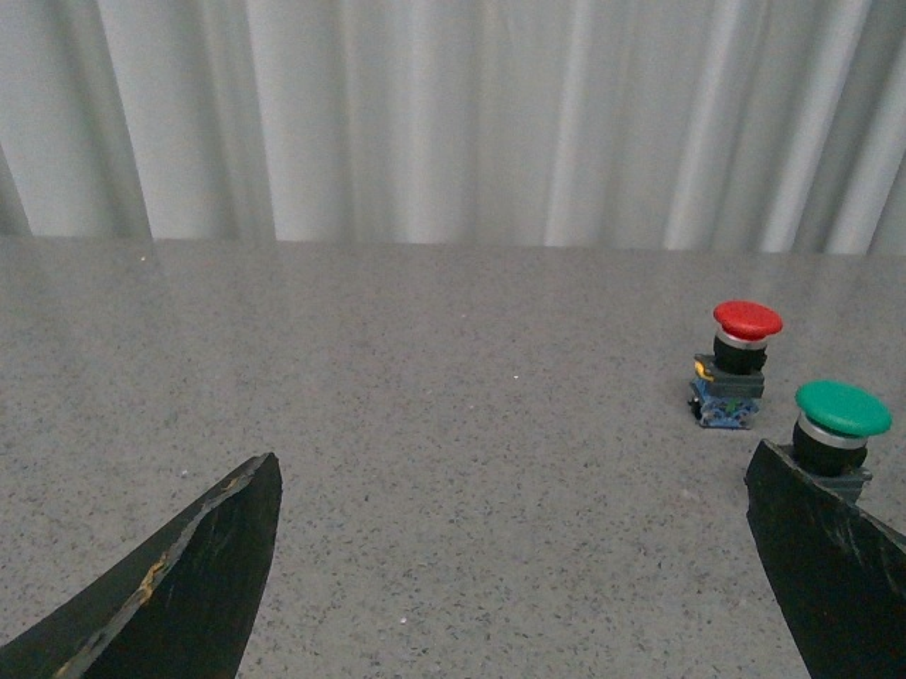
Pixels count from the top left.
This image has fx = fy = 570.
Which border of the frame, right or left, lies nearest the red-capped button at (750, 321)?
right
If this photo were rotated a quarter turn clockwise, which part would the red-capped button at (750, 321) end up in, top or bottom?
bottom
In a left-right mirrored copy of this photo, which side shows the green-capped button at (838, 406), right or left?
left
